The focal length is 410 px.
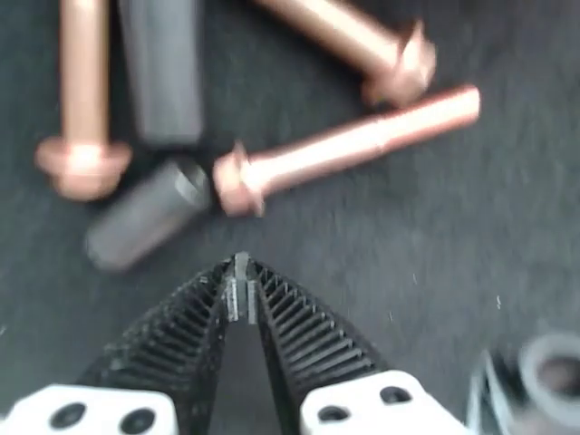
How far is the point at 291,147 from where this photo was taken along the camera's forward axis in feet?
0.389

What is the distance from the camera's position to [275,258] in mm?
135

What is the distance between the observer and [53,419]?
0.224ft

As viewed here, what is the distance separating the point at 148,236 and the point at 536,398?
0.518 ft

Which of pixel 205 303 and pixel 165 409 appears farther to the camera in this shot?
pixel 205 303

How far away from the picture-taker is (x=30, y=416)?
6.8 cm

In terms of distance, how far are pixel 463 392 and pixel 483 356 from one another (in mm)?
18

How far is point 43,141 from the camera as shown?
0.119 m

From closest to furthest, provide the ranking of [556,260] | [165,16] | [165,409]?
[165,409]
[165,16]
[556,260]

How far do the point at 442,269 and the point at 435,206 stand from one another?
0.024 metres

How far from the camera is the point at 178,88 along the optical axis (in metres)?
0.107

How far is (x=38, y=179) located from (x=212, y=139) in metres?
0.054

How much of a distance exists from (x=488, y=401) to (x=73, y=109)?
178 millimetres

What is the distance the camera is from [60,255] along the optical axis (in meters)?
0.133

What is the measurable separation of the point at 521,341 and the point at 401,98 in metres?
0.103

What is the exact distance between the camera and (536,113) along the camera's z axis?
0.117 m

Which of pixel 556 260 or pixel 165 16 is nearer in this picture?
pixel 165 16

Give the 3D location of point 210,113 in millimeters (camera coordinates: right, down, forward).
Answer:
(-20, -28, 118)

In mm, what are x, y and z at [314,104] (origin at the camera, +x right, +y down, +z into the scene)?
(10, -30, 118)

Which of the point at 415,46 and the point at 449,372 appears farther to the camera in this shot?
the point at 449,372

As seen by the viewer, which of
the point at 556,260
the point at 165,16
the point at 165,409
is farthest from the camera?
the point at 556,260

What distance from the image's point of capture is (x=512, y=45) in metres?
0.110

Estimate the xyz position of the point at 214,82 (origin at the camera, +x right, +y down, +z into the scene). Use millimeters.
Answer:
(-19, -36, 115)
